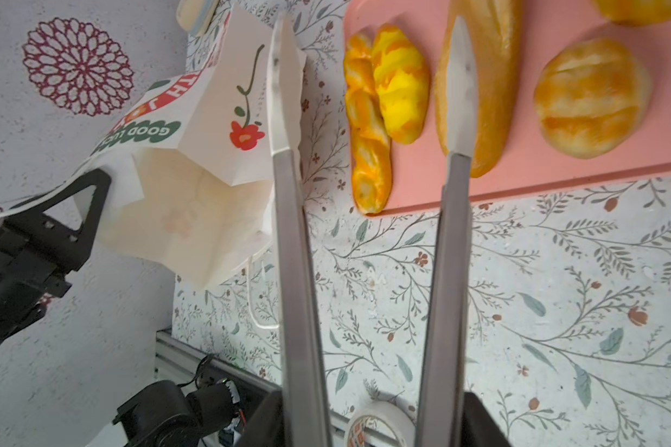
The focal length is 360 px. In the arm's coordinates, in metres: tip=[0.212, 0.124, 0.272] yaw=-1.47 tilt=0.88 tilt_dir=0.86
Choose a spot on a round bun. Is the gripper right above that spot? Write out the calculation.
Round bun: at (592, 97)
Where the gripper would land: (370, 412)
Offset right in the image ≈ 0.029 m
Offset up in the image ≈ 0.140 m
Image right, in the arm's axes = (cos(yaw), sin(yaw)) = (cos(-1.47), sin(-1.47)) = (0.101, -0.995)
Image up, in the arm's axes = (-sin(yaw), cos(yaw)) = (0.995, 0.101)
Move = offset right × image right + offset up × image up = 0.029 × (0.101, -0.995) + 0.140 × (0.995, 0.101) = (0.142, -0.015) m
Goal = tip + move = (0.212, 0.124) + (0.142, -0.015) = (0.354, 0.109) m
Distance to move = √(0.142² + (-0.015)²) = 0.143 m
Lined up (within 0.02 m)? 0.143 ≥ 0.02, so no
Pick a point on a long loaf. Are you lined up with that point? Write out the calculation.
Long loaf: at (494, 47)
Where the gripper would land: (370, 412)
Offset right in the image ≈ -0.037 m (measured in the arm's xy plane; from this camera angle, the point appears right of the landing spot)
Offset up in the image ≈ 0.199 m
Image right, in the arm's axes = (cos(yaw), sin(yaw)) = (cos(-1.47), sin(-1.47)) = (0.101, -0.995)
Image up, in the arm's axes = (-sin(yaw), cos(yaw)) = (0.995, 0.101)
Move = offset right × image right + offset up × image up = -0.037 × (0.101, -0.995) + 0.199 × (0.995, 0.101) = (0.194, 0.057) m
Goal = tip + move = (0.212, 0.124) + (0.194, 0.057) = (0.406, 0.181) m
Distance to move = √(0.194² + 0.057²) = 0.202 m
Lined up (within 0.02 m)? 0.202 ≥ 0.02, so no
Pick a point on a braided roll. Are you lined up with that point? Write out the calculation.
Braided roll: at (366, 137)
Where the gripper would land: (370, 412)
Offset right in the image ≈ -0.194 m
Offset up in the image ≈ 0.162 m
Image right, in the arm's axes = (cos(yaw), sin(yaw)) = (cos(-1.47), sin(-1.47)) = (0.101, -0.995)
Image up, in the arm's axes = (-sin(yaw), cos(yaw)) = (0.995, 0.101)
Move = offset right × image right + offset up × image up = -0.194 × (0.101, -0.995) + 0.162 × (0.995, 0.101) = (0.142, 0.209) m
Goal = tip + move = (0.212, 0.124) + (0.142, 0.209) = (0.354, 0.333) m
Distance to move = √(0.142² + 0.209²) = 0.253 m
Lined up (within 0.02 m)? 0.253 ≥ 0.02, so no
